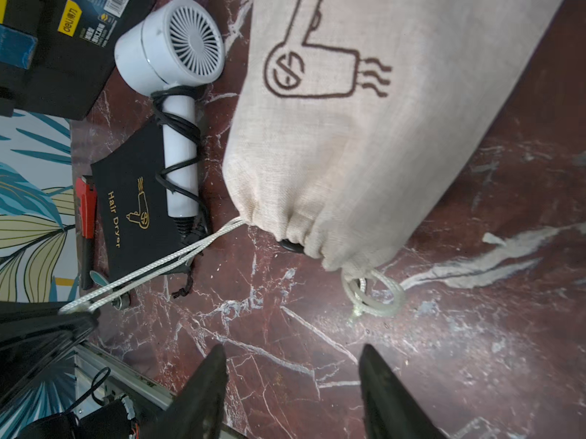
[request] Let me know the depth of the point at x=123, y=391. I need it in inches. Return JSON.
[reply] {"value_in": 16.7}
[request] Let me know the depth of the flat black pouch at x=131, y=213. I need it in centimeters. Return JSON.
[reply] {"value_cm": 38.9}
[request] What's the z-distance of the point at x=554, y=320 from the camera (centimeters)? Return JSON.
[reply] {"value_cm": 13.4}
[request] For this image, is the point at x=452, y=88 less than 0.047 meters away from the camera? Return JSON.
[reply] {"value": false}
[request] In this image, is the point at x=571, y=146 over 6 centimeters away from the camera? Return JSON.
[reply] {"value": true}
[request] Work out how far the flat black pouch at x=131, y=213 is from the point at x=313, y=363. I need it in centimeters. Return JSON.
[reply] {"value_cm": 34.7}
